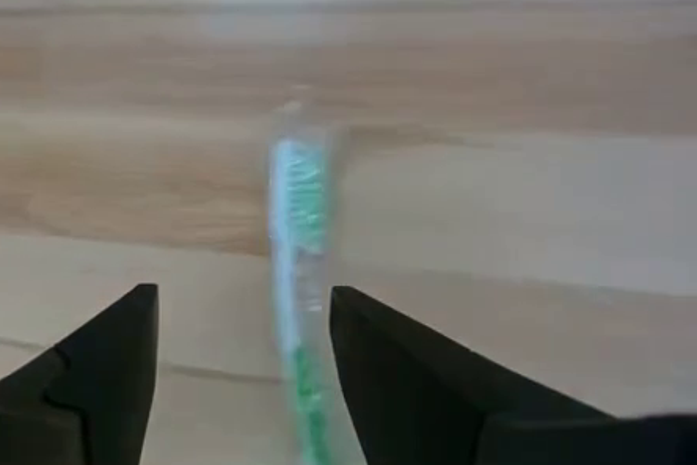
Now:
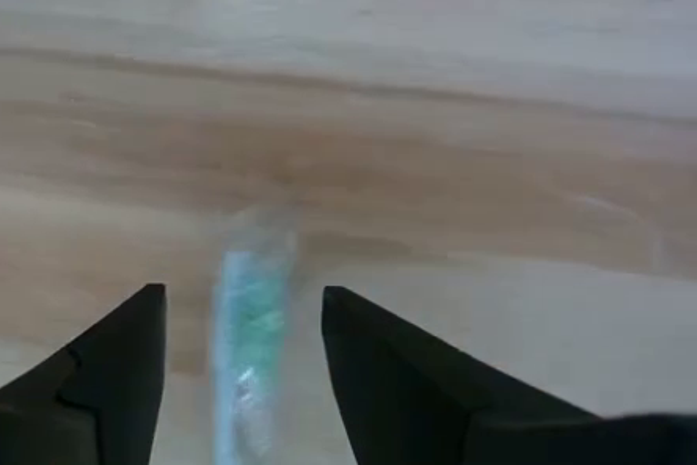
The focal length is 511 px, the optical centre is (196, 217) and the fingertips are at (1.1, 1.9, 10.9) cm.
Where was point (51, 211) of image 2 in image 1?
[139, 130]
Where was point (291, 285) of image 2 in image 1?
[336, 172]
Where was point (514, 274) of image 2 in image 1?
[525, 145]
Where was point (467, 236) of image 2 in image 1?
[482, 117]
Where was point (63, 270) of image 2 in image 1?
[150, 177]
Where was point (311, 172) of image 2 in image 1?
[347, 77]
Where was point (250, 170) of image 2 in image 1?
[300, 82]
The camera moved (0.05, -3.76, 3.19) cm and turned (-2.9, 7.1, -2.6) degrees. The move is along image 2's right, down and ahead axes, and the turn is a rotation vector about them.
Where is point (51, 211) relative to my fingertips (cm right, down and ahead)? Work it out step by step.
Match in image 1: (139, 130)
Lens distortion: small
Corrected for the turn = (139, 130) rotated by (2.9, -7.1, 2.6) degrees = (78, 97)
Shift in y = 97 - 211 = -114 px
Pixels from centre = 97 - 217 = -120 px
Depth = (focal length × move down - pixels from centre × move ahead) / shift = (511 × (-3.76) - (-120) × 3.19) / (-114) = (-1921.36 - (-382.8)) / (-114) = -1538.56 / (-114) = 13.5 cm
Right of the camera = (x - centre x) × depth / focal length = (51 - 196) × 13.5 / 511 = -3.8 cm
Down from the camera = (y - centre y) × depth / focal length = (211 - 217) × 13.5 / 511 = -0.2 cm
From the fingertips = (right, down, depth) - fingertips = (-3.8, -0.2, 13.5) - (1.1, 1.9, 10.9) = (-4.9, -2.1, 2.6) cm
Between the fingers? no
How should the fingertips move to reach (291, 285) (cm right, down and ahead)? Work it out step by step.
Match in image 1: (336, 172)
Lens distortion: small
Corrected for the turn = (336, 172) rotated by (2.9, -7.1, 2.6) degrees = (273, 152)
Shift in y = 152 - 285 = -133 px
Pixels from centre = 152 - 217 = -65 px
Depth = (focal length × move down - pixels from centre × move ahead) / shift = (511 × (-3.76) - (-65) × 3.19) / (-133) = (-1921.36 - (-207.35)) / (-133) = -1714.01 / (-133) = 12.9 cm
Right of the camera = (x - centre x) × depth / focal length = (291 - 196) × 12.9 / 511 = 2.4 cm
Down from the camera = (y - centre y) × depth / focal length = (285 - 217) × 12.9 / 511 = 1.7 cm
From the fingertips = (right, down, depth) - fingertips = (2.4, 1.7, 12.9) - (1.1, 1.9, 10.9) = (1.3, -0.2, 2.0) cm
Between the fingers? no
